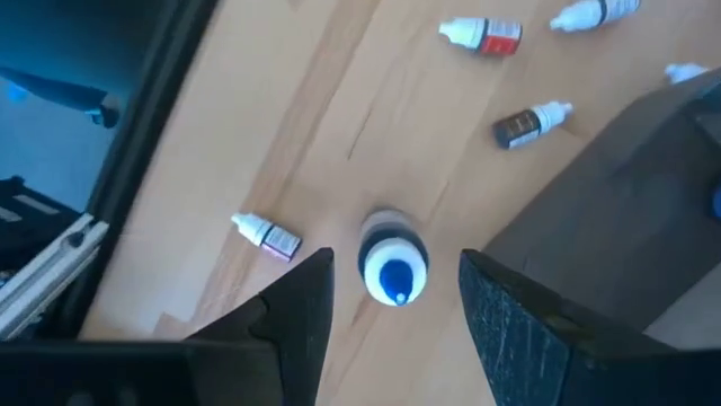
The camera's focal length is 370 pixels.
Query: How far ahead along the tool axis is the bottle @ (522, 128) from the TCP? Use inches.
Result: about 5 in
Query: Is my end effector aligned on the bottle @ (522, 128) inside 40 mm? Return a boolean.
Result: false
